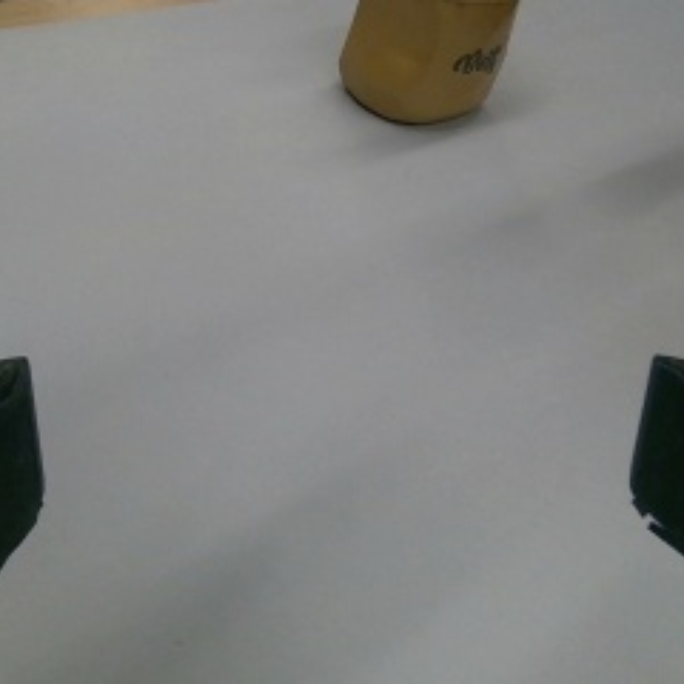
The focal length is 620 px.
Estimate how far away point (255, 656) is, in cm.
13.7
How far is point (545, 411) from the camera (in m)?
0.195
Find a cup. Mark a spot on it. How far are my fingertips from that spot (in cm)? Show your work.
Where the fingertips would meet: at (323, 383), depth ≈ 11.4 cm
Cup: at (431, 55), depth ≈ 28.9 cm
Ahead = object depth − fingertip depth = 28.9 − 11.4 = 17.5 cm
Right of the fingertips ≈ 6.6 cm
Down from the fingertips ≈ -14.2 cm
Total distance = √(ahead² + right² + down²) = √(17.5² + 6.6² + (-14.2)²) = 23.5 cm
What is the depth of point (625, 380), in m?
0.209
